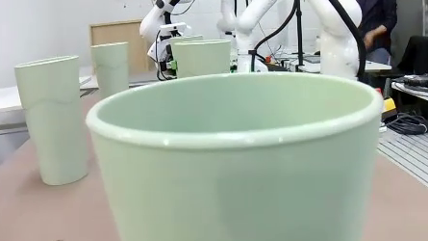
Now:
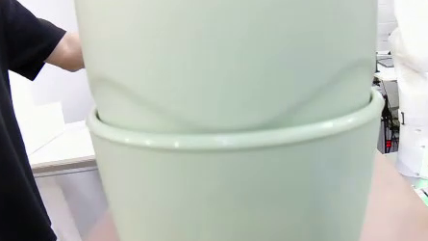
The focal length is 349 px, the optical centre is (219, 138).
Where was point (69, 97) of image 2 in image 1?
[0, 70]
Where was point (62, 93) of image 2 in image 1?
out of view
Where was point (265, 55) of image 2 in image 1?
out of view
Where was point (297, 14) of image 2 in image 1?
out of view
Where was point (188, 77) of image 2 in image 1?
out of view
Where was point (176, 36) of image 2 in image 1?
out of view
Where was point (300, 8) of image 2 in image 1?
out of view
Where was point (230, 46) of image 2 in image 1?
out of view
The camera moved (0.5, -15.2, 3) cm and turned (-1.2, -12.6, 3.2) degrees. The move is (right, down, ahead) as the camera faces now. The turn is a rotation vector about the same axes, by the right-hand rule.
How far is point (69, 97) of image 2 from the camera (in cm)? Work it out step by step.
Match in image 1: (0, 70)
Lens distortion: too large to triangulate
Depth by eye: about 221.6 cm
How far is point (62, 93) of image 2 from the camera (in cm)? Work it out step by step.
Match in image 1: out of view, so can't triangulate
Depth by eye: about 211.1 cm
